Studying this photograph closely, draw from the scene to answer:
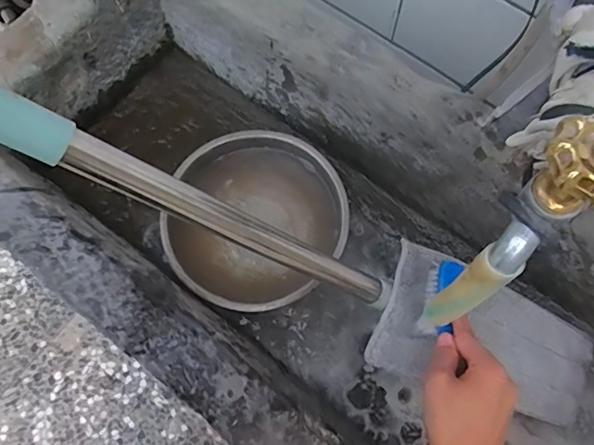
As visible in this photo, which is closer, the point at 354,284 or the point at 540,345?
the point at 354,284

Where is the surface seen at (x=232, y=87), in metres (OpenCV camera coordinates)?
(-0.107, -0.224, 0.804)

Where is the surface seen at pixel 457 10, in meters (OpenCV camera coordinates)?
(0.349, -0.461, 1.051)

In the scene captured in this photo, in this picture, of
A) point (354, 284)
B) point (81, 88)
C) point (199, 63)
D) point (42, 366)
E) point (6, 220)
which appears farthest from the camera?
point (42, 366)

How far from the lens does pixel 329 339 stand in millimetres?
685

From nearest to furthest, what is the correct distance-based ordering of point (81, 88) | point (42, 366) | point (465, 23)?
point (81, 88) → point (465, 23) → point (42, 366)

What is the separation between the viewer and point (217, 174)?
27.74 inches

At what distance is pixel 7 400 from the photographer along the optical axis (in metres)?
1.188

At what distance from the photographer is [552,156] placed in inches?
8.80

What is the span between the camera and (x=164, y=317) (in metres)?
0.529

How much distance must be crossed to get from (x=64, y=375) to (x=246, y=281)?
2.561 ft

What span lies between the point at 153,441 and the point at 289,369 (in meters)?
0.666

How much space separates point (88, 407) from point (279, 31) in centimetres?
100.7

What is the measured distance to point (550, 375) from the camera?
0.596 meters

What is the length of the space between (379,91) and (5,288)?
1.142 meters

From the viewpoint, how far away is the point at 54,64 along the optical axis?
664mm

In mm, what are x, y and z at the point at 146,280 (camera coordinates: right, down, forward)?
(-170, 65, 545)

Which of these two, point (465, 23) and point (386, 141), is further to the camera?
point (465, 23)

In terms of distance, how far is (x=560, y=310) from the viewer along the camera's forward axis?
683mm

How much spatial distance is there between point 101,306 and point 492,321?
424 mm

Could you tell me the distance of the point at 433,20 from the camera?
1069mm

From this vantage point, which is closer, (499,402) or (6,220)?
(499,402)

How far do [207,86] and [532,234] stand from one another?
638mm
